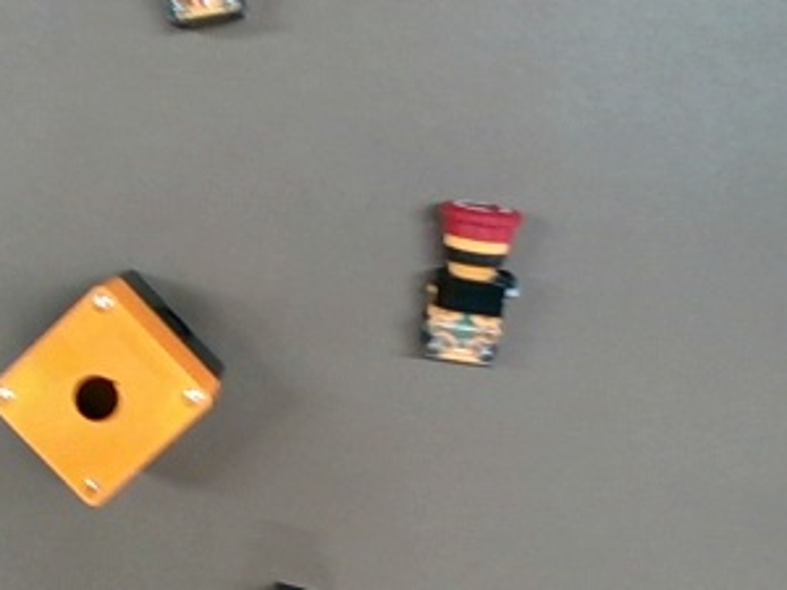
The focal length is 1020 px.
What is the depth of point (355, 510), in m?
0.526
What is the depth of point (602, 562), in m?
0.524
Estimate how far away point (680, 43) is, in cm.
47.3
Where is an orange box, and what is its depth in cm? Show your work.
Pixel: (108, 389)
Opposite edges: (53, 328), (164, 446)
Size in pixels = √((164 − 53)² + (446 − 328)²) = 162 px
True size ≈ 7.2 cm
Distance = focal length × true size / size in pixels = 1020 × 7.2 / 162 = 45.3 cm
